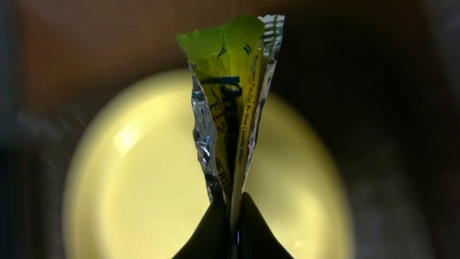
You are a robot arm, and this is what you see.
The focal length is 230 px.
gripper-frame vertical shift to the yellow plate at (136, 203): 2.0 inches down
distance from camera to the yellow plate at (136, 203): 6.7 inches
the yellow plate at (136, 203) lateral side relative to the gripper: left
